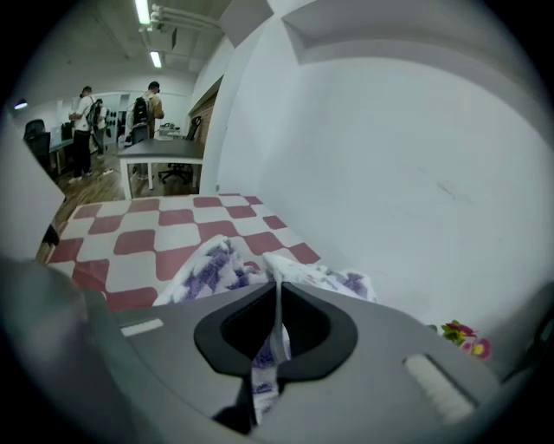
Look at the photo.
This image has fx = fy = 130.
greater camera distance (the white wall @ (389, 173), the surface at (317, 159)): surface at (317, 159)
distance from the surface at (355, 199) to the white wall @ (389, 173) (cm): 10
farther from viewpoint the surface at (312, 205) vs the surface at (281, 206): surface at (281, 206)
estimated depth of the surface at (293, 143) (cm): 42
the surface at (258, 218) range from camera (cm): 39
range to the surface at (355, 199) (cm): 30
